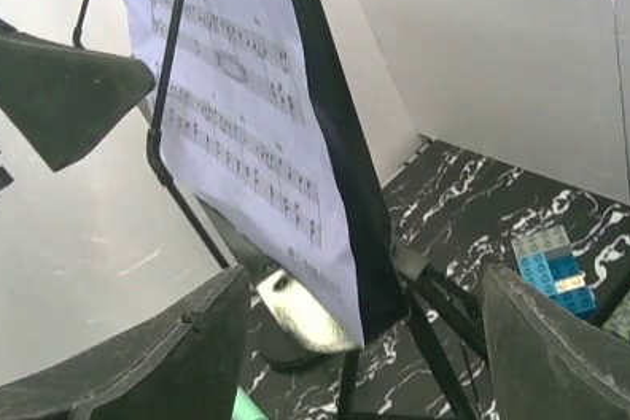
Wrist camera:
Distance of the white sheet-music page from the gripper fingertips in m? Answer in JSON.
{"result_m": 0.108}
